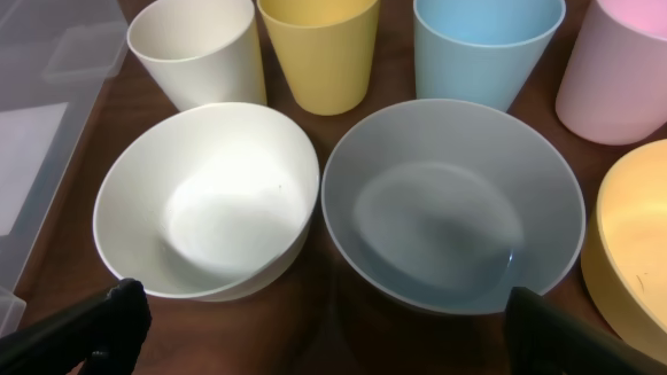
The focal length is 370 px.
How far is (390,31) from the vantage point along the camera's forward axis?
326 millimetres

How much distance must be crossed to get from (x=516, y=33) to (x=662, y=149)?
0.329 feet

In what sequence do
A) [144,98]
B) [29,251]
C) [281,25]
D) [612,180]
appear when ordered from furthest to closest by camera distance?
[144,98]
[29,251]
[281,25]
[612,180]

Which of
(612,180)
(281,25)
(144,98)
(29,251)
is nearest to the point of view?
(612,180)

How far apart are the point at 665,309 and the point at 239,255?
0.716 ft

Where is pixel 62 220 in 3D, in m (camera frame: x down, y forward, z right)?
(0.023, 0.249, -0.187)

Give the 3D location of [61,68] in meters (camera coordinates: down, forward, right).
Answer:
(-0.092, 0.276, -0.211)

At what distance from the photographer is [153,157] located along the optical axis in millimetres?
228

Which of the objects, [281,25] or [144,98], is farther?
[144,98]

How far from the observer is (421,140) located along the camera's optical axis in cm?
23.3

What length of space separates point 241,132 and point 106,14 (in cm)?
23.0

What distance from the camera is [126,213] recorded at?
21.2cm

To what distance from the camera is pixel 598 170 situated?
0.756 ft

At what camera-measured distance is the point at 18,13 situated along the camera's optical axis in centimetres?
23.7

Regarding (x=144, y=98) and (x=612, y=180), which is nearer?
(x=612, y=180)

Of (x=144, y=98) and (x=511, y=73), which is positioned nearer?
(x=511, y=73)

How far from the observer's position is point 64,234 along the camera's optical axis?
242 mm

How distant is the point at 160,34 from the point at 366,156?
156 millimetres

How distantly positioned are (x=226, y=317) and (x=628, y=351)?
181 millimetres

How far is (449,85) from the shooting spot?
0.213 metres

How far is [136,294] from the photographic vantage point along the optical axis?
0.297 feet

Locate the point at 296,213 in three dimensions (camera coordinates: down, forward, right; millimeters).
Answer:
(16, 231, -23)

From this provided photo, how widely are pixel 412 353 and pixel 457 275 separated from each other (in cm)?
4.8
